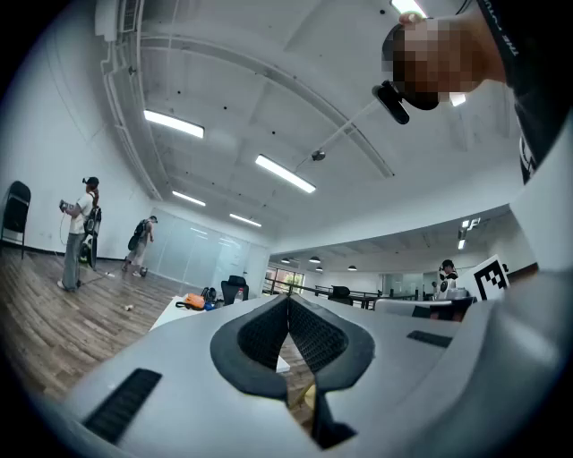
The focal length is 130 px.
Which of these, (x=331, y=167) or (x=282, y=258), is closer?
(x=331, y=167)

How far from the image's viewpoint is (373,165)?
248.8 centimetres

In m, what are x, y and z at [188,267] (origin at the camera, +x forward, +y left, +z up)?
(4.802, 4.180, -1.593)

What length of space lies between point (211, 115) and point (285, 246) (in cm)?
501.5

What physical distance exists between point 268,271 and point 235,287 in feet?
14.050

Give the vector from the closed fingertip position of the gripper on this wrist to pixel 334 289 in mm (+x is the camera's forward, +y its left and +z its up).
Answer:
(1837, -704, -874)

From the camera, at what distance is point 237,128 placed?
2.563 meters

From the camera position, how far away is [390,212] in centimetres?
232.6

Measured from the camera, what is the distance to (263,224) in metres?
7.045

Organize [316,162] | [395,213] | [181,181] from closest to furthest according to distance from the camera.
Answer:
[395,213], [316,162], [181,181]

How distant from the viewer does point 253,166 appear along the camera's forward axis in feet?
12.225

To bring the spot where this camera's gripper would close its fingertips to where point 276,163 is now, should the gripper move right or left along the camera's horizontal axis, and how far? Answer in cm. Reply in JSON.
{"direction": "left", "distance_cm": 23.0}

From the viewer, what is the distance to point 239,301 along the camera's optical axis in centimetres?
105.0

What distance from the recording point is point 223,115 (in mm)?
2265

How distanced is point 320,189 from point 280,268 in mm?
4075

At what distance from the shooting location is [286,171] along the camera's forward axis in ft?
7.822

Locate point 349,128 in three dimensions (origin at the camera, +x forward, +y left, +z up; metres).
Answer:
(1.973, -1.094, 1.828)

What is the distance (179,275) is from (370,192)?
23.615 feet

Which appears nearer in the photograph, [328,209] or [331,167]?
[331,167]

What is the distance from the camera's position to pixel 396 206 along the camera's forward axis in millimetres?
2253

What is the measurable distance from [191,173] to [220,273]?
4.342 metres

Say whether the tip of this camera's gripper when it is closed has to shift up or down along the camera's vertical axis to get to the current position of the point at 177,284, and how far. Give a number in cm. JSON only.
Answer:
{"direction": "down", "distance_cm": 202.8}

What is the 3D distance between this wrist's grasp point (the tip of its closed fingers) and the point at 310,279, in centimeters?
636.9

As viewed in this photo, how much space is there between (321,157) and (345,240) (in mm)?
2020

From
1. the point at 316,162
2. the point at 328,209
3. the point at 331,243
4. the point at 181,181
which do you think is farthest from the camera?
the point at 181,181

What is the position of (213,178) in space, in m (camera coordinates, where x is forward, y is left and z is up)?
(4.598, 2.858, 1.968)

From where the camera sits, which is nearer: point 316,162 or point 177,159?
point 316,162
